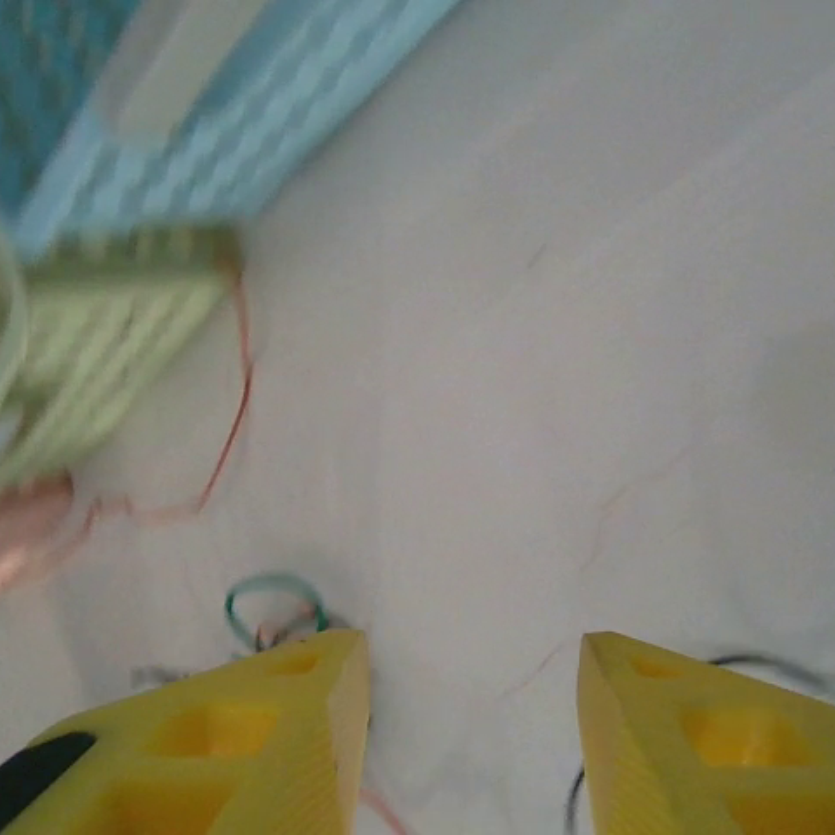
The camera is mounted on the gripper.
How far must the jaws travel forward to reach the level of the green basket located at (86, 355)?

16.0 cm

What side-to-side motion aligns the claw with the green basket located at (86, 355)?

left by 14.1 cm

